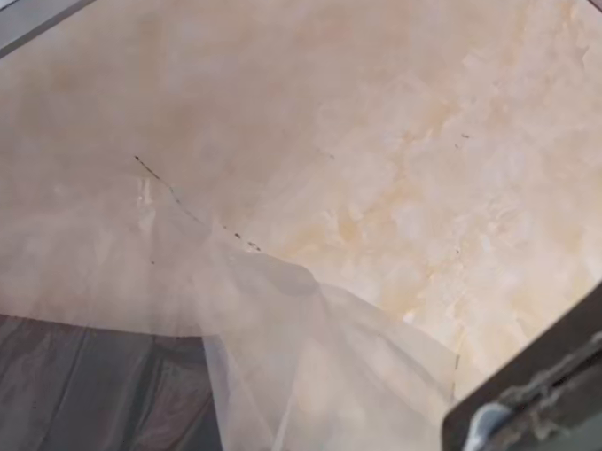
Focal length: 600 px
Point x=320, y=252 lies at roughly 389 millimeters from the camera.
The camera is separated from point x=133, y=395 by 351 millimeters.
Measured point to point, point x=597, y=373 and point x=389, y=133 are 356 millimeters apart.
Looking through the camera, point x=464, y=204 is about 405 millimeters away.
Of point x=389, y=133 and point x=597, y=373, the more remote from the camera is point x=389, y=133.
The distance between the lens and point x=463, y=84 is 447 millimeters.
Point x=333, y=221 is at a depth of 398 millimeters.
The distance separating point x=133, y=395 and point x=463, y=84 is roughly 296 millimeters.
